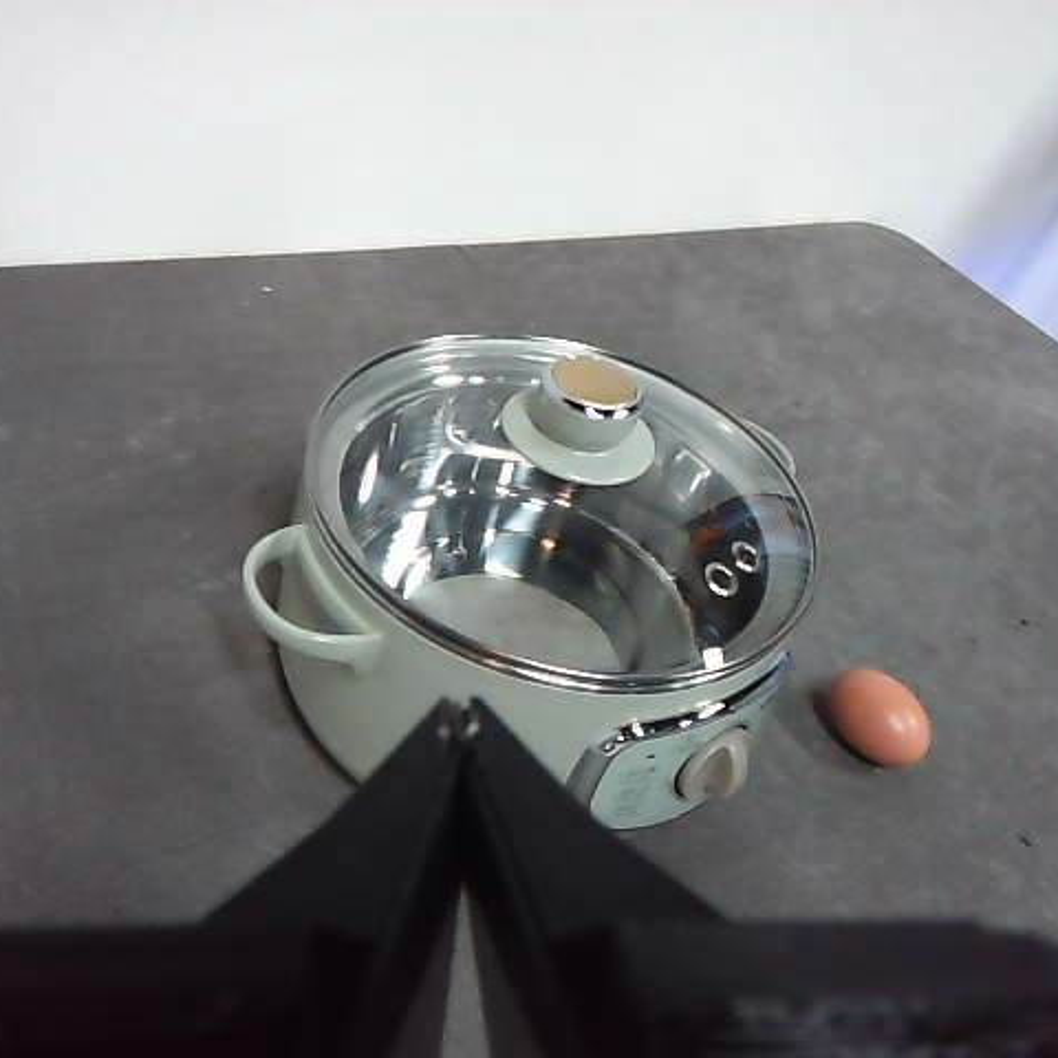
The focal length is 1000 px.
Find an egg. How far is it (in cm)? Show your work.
Position in the image: (878, 715)
Edge pixels: (854, 751), (903, 685)
Span in the image = √((903 − 854)² + (751 − 685)²) = 82 px
True span ≈ 4.5 cm
Distance from the camera = focal length × true span ÷ span in the image = 1000 × 4.5 ÷ 82 = 54.9 cm
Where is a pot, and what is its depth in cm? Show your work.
Position in the image: (400, 664)
Edge pixels: (301, 502), (780, 669)
Span in the image = √((780 − 301)² + (669 − 502)²) = 507 px
True span ≈ 21.1 cm
Distance from the camera = focal length × true span ÷ span in the image = 1000 × 21.1 ÷ 507 = 41.6 cm
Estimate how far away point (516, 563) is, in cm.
57.9
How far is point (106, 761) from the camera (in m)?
0.466
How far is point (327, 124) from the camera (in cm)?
78.1
